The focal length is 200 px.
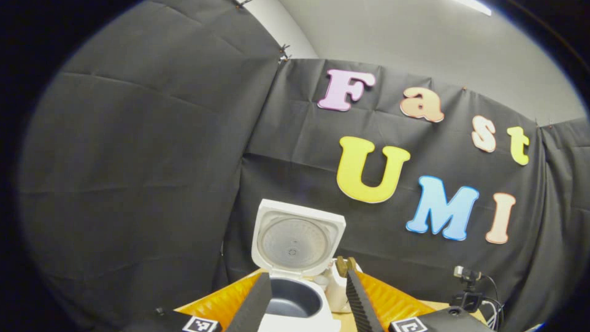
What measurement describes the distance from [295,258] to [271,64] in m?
1.428

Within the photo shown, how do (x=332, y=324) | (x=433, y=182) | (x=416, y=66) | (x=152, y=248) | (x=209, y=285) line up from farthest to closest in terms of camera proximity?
(x=416, y=66) > (x=209, y=285) > (x=433, y=182) > (x=152, y=248) > (x=332, y=324)

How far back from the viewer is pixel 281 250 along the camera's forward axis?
55.7cm

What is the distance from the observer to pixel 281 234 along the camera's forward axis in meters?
0.548

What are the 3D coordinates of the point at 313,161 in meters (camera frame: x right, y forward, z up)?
(0.100, 1.056, 0.027)

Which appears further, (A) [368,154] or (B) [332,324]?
(A) [368,154]

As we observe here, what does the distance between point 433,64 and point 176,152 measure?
3.256m

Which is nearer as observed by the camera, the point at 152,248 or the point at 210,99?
the point at 152,248

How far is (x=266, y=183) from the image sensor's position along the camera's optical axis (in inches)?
44.45

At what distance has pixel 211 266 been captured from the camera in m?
0.937

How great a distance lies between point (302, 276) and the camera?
21.63 inches

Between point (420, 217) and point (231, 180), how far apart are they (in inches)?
41.10

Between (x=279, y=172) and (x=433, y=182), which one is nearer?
(x=433, y=182)

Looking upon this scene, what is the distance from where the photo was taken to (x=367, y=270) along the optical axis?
83.9 cm

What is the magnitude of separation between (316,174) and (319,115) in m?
0.404

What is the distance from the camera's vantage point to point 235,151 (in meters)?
1.115

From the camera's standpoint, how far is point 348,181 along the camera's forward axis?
95.7 cm

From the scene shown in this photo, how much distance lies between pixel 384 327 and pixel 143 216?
881 mm

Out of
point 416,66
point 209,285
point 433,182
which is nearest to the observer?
point 433,182

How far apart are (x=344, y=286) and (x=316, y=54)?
3.927 m

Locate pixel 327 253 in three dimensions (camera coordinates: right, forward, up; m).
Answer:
(0.101, 0.552, -0.308)

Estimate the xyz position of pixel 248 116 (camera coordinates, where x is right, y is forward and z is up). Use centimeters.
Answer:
(-29.3, 117.2, 35.7)

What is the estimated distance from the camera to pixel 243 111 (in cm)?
112.6
